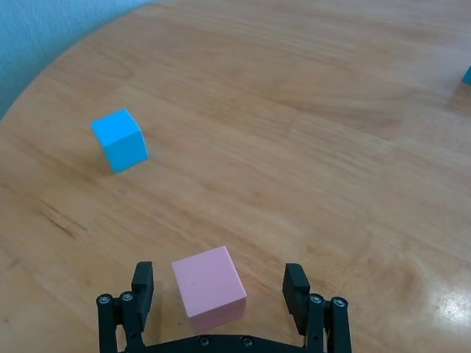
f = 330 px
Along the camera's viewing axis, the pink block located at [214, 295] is 15.9 centimetres out.
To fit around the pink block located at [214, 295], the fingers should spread 3.0 centimetres.
